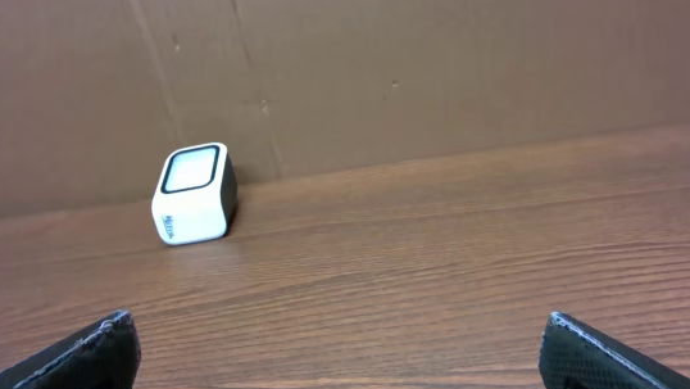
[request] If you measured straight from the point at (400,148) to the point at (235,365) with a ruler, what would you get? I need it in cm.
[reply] Looks like 39.7 centimeters.
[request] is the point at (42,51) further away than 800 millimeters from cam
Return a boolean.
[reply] False
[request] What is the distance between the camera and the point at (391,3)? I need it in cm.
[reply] The camera is 53.9 centimeters from the point at (391,3).
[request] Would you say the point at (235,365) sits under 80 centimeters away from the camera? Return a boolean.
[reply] True
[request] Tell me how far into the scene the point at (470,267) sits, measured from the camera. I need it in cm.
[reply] It's 39.1 centimeters away.
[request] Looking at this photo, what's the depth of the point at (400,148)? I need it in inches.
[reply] 24.7 inches from the camera.
